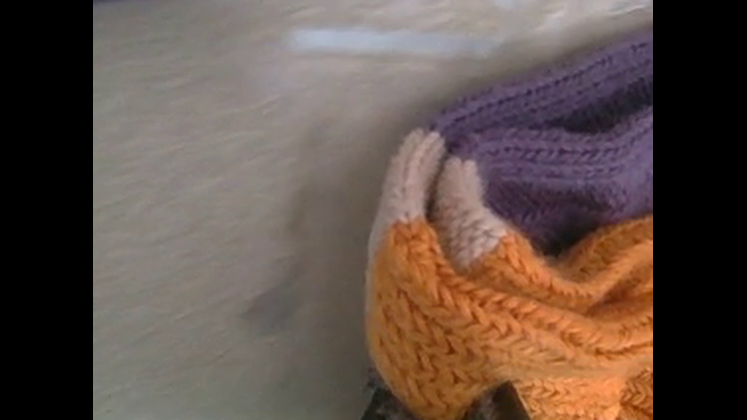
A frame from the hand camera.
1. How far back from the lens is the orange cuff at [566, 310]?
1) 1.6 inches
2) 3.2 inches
2
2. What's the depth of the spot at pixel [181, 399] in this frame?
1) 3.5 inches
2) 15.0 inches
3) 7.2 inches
1
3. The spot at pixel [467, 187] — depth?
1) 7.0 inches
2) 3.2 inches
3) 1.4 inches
2
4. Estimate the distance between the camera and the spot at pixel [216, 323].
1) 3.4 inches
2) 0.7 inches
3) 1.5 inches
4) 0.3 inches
1
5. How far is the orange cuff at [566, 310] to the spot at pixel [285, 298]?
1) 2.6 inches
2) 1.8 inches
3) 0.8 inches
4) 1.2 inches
4
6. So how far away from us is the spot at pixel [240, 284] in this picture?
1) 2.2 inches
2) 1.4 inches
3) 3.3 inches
3
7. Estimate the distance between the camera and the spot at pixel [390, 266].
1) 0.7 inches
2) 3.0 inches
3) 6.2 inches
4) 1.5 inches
2
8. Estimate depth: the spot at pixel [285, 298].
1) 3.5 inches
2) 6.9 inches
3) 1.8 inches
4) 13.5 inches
1
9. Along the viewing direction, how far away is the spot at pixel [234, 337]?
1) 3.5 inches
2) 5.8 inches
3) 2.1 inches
1
